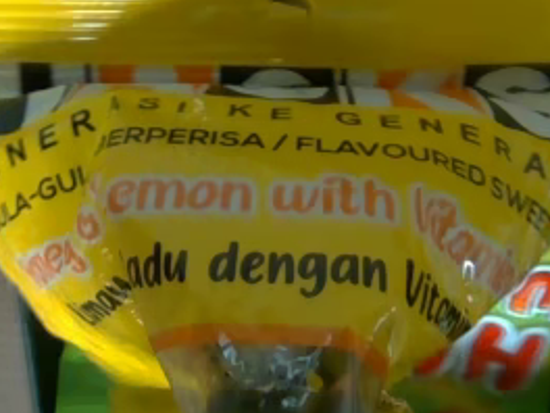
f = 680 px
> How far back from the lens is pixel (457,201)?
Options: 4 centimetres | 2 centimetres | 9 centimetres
9 centimetres
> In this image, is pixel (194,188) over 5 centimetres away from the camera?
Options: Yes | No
Yes
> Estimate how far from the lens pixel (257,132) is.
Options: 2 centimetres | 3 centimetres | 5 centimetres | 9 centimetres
9 centimetres
